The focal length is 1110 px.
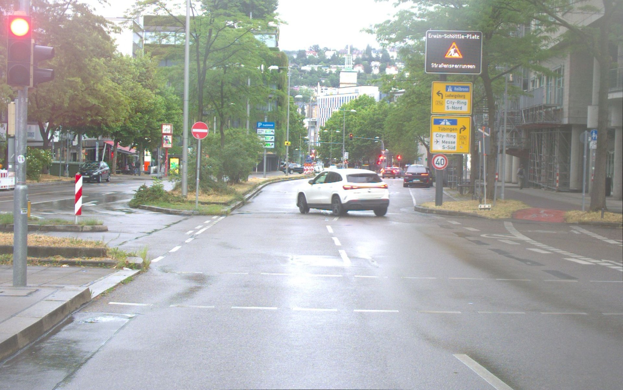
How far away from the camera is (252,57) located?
51.6m

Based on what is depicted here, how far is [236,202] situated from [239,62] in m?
16.6

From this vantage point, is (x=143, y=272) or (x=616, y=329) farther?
(x=143, y=272)

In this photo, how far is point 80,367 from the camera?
8.76 metres

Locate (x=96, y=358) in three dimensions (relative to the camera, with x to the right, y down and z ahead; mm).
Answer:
(-1755, 1365, 9153)

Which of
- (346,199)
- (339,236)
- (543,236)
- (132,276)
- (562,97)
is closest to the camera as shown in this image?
(132,276)

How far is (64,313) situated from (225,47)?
4053 cm

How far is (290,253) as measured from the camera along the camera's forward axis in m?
21.0

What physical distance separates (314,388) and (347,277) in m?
8.35

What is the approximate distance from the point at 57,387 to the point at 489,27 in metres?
34.4

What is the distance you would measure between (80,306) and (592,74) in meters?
57.9

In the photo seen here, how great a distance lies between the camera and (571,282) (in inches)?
647

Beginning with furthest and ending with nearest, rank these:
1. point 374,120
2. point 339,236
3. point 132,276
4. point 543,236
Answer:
point 374,120 > point 543,236 > point 339,236 > point 132,276

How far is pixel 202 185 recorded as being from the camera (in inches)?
1911

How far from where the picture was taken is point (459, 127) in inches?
1641

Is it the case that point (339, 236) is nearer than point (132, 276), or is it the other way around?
point (132, 276)

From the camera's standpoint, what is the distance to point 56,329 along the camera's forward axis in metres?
10.6

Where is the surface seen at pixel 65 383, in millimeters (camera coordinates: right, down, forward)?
(-1798, 1408, 8194)

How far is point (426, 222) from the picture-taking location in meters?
34.0

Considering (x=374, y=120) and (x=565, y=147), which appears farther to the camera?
(x=565, y=147)

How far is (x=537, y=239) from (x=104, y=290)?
52.7 feet

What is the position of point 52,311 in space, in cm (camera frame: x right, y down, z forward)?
(-249, 116, 1079)

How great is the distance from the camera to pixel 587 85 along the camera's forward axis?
65753mm
